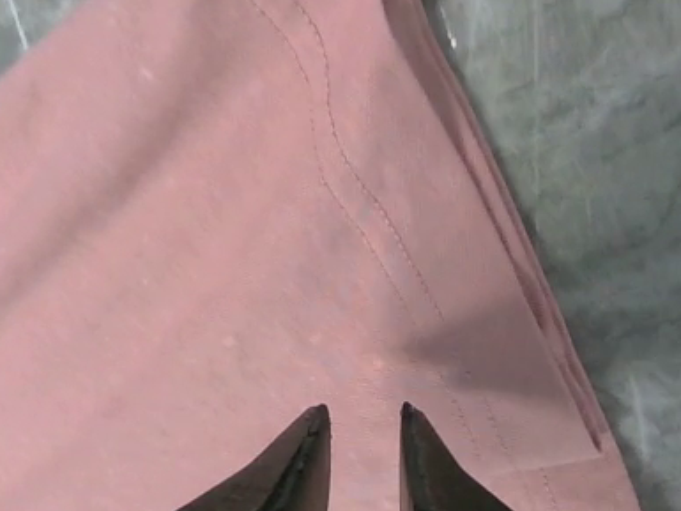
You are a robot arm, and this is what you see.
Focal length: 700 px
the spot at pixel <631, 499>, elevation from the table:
0.0 cm.
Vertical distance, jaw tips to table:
2.8 cm.
